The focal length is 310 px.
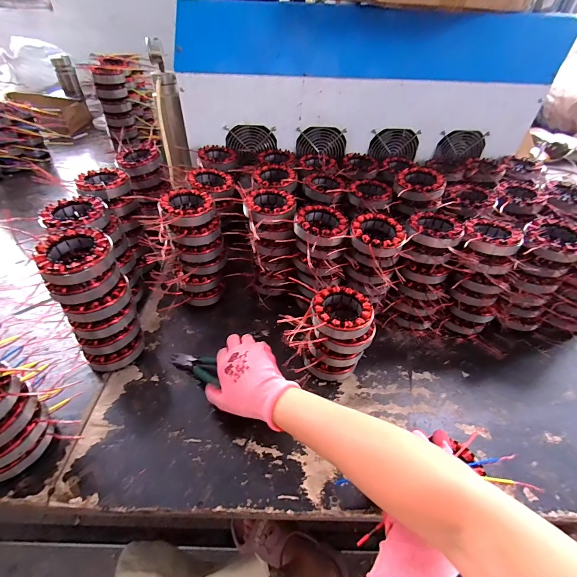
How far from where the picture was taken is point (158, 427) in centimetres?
41.5

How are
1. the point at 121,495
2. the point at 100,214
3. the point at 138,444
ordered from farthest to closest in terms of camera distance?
the point at 100,214
the point at 138,444
the point at 121,495

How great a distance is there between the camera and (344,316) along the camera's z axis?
1.593 feet

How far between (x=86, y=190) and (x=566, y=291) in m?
0.802

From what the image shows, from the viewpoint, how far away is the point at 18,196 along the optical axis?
94.5 cm

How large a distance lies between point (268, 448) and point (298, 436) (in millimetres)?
100

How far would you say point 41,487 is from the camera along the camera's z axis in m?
0.358

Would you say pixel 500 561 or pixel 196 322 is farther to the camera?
pixel 196 322

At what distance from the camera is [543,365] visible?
516mm

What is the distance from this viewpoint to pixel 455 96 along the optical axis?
2.128ft

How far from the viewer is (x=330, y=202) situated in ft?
1.945

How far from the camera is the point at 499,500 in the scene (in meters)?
0.226

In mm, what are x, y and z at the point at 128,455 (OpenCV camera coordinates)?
(-202, 210, 387)

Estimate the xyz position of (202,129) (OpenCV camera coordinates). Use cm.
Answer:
(-18.8, -34.6, 66.8)

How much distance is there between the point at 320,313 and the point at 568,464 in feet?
1.244

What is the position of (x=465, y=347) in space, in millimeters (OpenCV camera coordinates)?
(308, 104, 534)

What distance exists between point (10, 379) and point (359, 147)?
2.400ft

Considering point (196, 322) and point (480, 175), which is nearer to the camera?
point (196, 322)

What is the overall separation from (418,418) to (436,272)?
0.234 metres

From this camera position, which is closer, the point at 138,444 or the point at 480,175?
the point at 138,444

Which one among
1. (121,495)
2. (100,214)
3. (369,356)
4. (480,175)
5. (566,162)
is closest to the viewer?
(121,495)

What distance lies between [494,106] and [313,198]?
1.483 feet

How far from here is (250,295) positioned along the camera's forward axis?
24.18 inches
